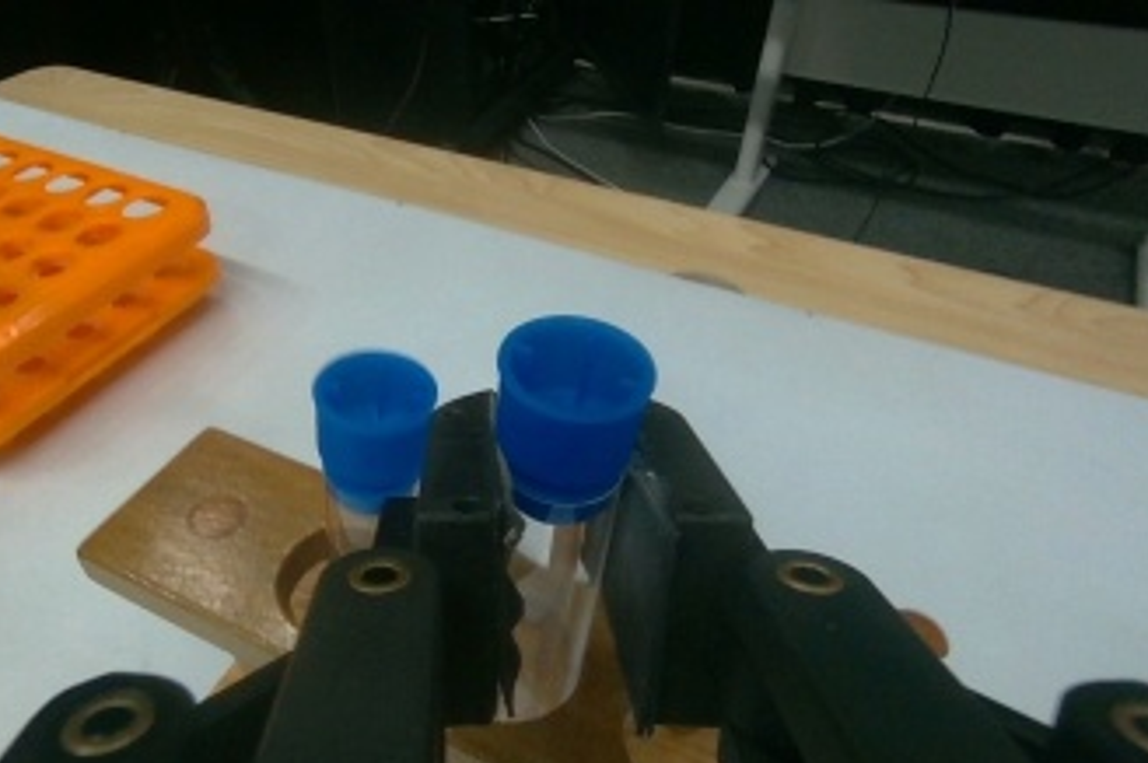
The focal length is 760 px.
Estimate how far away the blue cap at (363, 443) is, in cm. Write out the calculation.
Actual span ~ 1.8 cm
Edge pixels: (351, 506), (382, 351)
Span in pixels = sqrt((382 - 351)**2 + (506 - 351)**2) = 158 px
Depth = focal length * actual span / span in pixels = 760 * 1.8 / 158 = 8.7 cm
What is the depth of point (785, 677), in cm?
6.0
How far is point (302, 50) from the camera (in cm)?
146.8
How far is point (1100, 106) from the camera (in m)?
1.278
